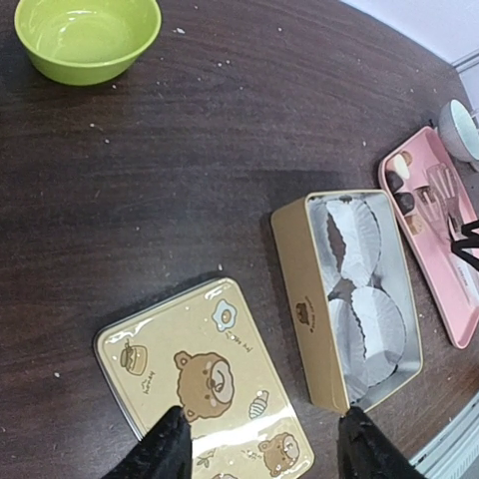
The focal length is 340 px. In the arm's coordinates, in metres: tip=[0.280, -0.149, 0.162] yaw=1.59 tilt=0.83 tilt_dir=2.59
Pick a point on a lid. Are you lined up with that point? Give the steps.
Lid: pixel (190, 351)
Spot straight below the gripper: (158, 370)
Gap right in the picture ≈ 0.023 m
Gap up in the picture ≈ 0.014 m
Picture right, in the arm's axes = (cos(yaw), sin(yaw)) = (cos(1.59), sin(1.59)) = (-0.019, 1.000)
Picture up, in the arm's axes = (-sin(yaw), cos(yaw)) = (-1.000, -0.019)
Move = gap right × picture right + gap up × picture up = 0.023 × (-0.019, 1.000) + 0.014 × (-1.000, -0.019) = (-0.014, 0.023) m
Goal = tip + move = (0.280, -0.149) + (-0.014, 0.023) = (0.266, -0.126) m
Distance to move = √((-0.014)² + 0.023²) = 0.027 m
Lined up (within 0.02 m)? 0.027 ≥ 0.02, so no
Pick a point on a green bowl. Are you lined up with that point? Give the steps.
Green bowl: pixel (81, 42)
Spot straight below the gripper: (158, 370)
Gap right in the picture ≈ -0.100 m
Gap up in the picture ≈ 0.249 m
Picture right, in the arm's axes = (cos(yaw), sin(yaw)) = (cos(1.59), sin(1.59)) = (-0.019, 1.000)
Picture up, in the arm's axes = (-sin(yaw), cos(yaw)) = (-1.000, -0.019)
Move = gap right × picture right + gap up × picture up = -0.100 × (-0.019, 1.000) + 0.249 × (-1.000, -0.019) = (-0.247, -0.105) m
Goal = tip + move = (0.280, -0.149) + (-0.247, -0.105) = (0.033, -0.254) m
Distance to move = √((-0.247)² + (-0.105)²) = 0.268 m
Lined up (within 0.02 m)? 0.268 ≥ 0.02, so no
